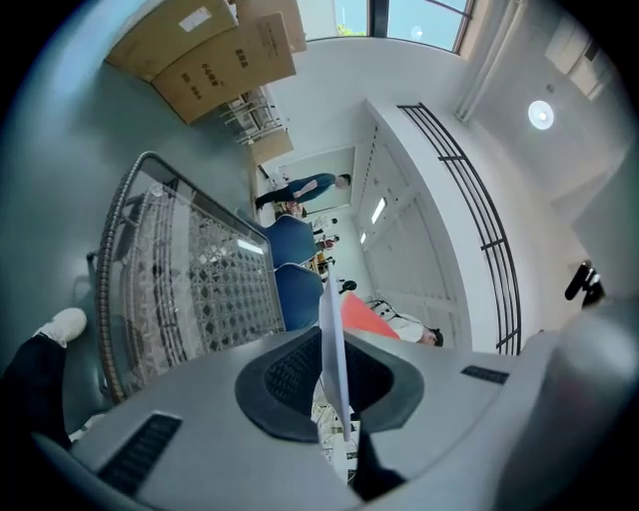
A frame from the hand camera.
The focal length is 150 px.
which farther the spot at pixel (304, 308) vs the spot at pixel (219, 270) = The spot at pixel (304, 308)
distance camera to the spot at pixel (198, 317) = 250 millimeters
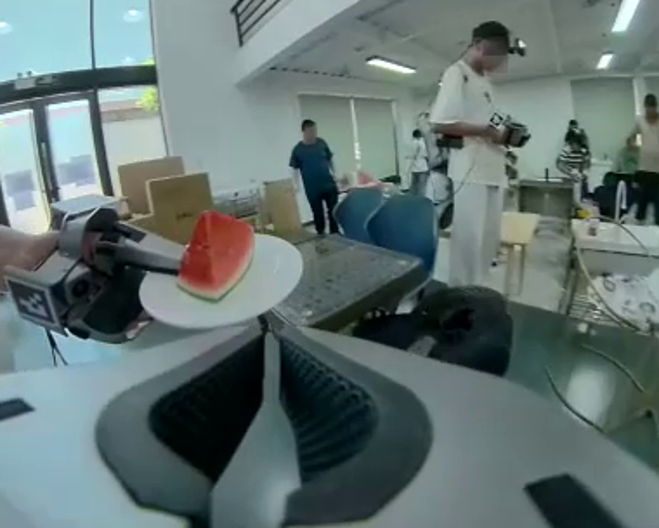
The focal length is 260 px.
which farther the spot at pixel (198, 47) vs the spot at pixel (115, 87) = The spot at pixel (198, 47)
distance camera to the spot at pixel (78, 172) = 2499 millimeters
